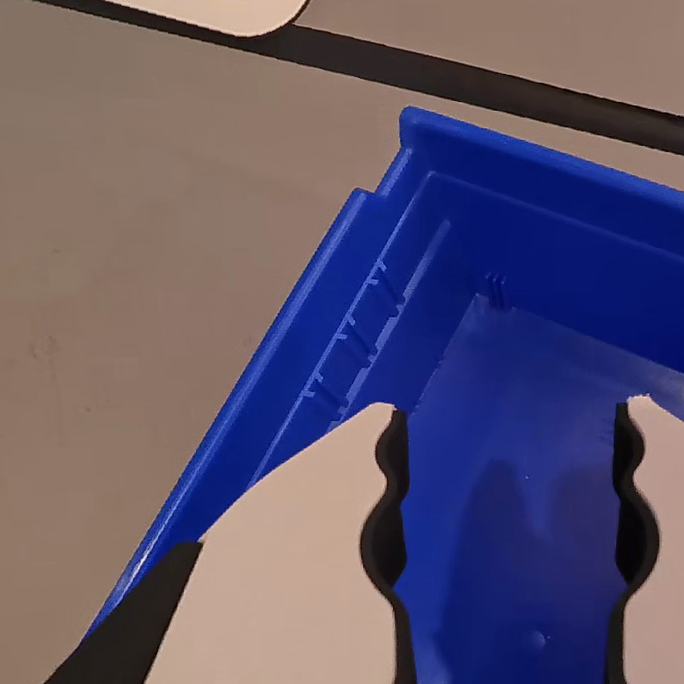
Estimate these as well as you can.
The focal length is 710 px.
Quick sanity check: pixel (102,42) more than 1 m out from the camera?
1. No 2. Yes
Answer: 1. No
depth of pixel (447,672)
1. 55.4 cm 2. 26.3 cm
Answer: 2. 26.3 cm
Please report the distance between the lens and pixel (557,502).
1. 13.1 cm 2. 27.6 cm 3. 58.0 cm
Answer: 2. 27.6 cm
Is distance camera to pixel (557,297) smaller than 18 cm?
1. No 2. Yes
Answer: 1. No
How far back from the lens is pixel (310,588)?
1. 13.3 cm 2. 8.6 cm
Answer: 2. 8.6 cm
